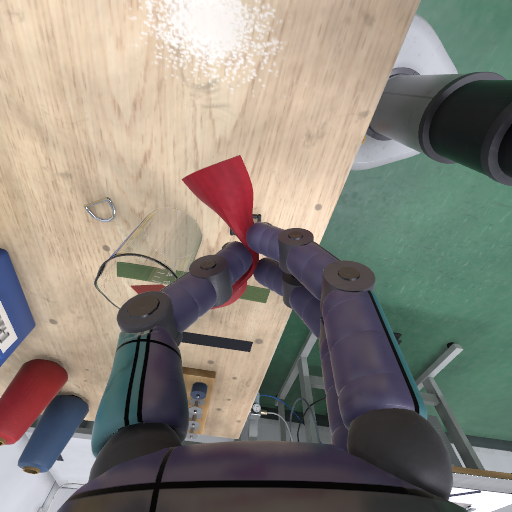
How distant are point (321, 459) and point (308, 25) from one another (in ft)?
0.849

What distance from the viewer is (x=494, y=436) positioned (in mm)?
2487

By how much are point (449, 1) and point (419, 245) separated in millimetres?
937

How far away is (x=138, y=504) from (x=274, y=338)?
385mm

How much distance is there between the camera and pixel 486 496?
3.468ft

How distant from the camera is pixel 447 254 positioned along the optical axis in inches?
53.61

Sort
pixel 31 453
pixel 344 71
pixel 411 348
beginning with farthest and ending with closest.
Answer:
pixel 411 348, pixel 31 453, pixel 344 71

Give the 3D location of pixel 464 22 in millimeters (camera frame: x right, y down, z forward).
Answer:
(686, -768, 858)

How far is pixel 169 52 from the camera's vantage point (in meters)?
0.207

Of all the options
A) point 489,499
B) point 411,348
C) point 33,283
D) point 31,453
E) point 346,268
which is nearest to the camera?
point 346,268

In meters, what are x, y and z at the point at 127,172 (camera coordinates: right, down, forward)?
(-0.129, -0.084, 0.262)

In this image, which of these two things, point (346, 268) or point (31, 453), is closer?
point (346, 268)

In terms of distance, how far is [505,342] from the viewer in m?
1.733

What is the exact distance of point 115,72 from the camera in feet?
0.707

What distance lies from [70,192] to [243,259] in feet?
0.906

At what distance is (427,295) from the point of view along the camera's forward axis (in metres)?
1.523

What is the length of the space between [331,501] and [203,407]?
0.548 m

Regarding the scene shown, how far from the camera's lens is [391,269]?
4.677ft

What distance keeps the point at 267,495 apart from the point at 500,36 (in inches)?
55.27

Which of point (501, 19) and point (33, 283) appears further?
point (501, 19)

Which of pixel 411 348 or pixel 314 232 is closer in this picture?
pixel 314 232

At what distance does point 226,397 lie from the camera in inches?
19.63

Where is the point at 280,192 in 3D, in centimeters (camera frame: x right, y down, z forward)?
(2.5, -6.5, 26.9)
